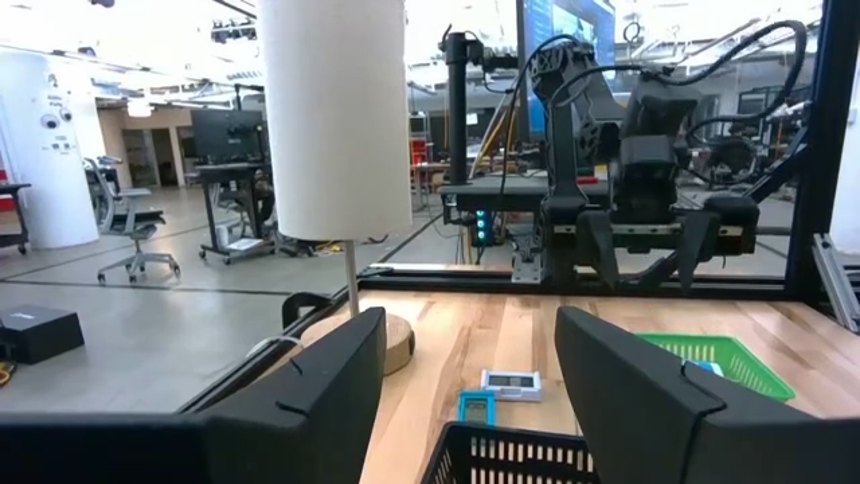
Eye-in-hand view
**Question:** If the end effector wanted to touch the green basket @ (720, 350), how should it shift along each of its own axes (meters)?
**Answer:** 0.280 m to the right / 0.193 m down / 0.279 m forward.

